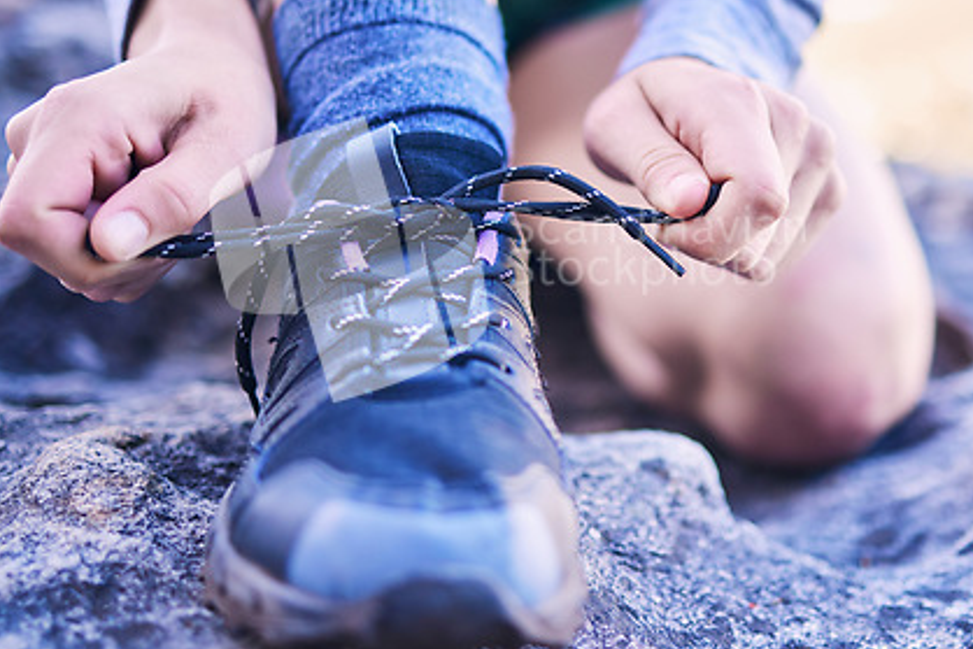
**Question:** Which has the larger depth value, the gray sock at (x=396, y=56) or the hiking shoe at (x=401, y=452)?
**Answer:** the gray sock

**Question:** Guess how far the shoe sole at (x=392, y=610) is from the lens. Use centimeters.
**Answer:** 34.5 cm

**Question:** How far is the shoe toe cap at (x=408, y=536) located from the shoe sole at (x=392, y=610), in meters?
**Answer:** 0.020 m

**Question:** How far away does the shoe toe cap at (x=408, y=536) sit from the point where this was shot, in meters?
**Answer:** 0.351 m

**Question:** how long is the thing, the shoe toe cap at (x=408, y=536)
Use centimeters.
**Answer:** 9.3 cm

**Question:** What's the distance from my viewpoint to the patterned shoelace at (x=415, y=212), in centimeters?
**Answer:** 46.1 cm

